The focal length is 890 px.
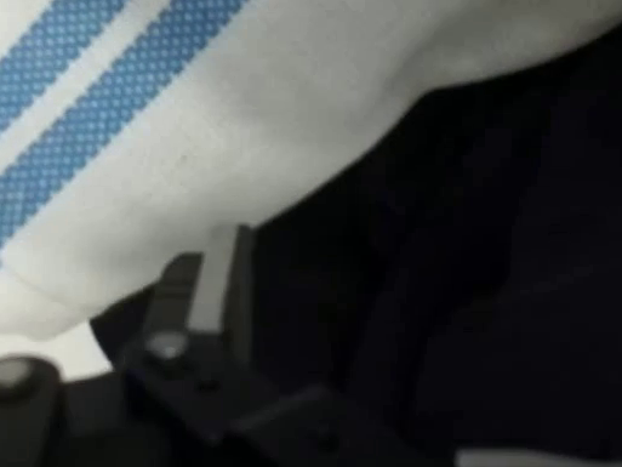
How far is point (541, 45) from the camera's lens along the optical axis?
0.521ft

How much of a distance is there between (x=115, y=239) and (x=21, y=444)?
0.211 feet

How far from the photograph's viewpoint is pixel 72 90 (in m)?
0.152

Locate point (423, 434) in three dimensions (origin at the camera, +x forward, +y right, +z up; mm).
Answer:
(203, 25, -45)

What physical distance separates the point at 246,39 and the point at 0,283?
61 mm

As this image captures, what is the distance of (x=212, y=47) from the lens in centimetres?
14.9

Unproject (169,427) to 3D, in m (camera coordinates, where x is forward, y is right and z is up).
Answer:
(0.110, -0.017, -0.023)

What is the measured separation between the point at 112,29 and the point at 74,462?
0.244ft

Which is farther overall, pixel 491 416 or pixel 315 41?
pixel 491 416

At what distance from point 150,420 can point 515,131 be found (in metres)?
0.093

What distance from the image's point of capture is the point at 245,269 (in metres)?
0.142

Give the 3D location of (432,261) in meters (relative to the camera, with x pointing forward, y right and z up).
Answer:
(0.185, 0.025, -0.006)

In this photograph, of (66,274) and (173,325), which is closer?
(173,325)

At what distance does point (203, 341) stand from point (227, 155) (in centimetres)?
4.5

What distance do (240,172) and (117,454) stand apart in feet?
0.192

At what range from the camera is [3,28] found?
150 mm

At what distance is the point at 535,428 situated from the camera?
0.198 m

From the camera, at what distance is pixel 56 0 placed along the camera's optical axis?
5.85 inches

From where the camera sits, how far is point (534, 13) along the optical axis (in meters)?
0.154

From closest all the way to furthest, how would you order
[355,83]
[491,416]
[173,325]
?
[173,325]
[355,83]
[491,416]

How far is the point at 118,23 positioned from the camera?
149 mm

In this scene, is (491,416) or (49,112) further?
(491,416)

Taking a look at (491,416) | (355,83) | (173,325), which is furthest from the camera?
(491,416)
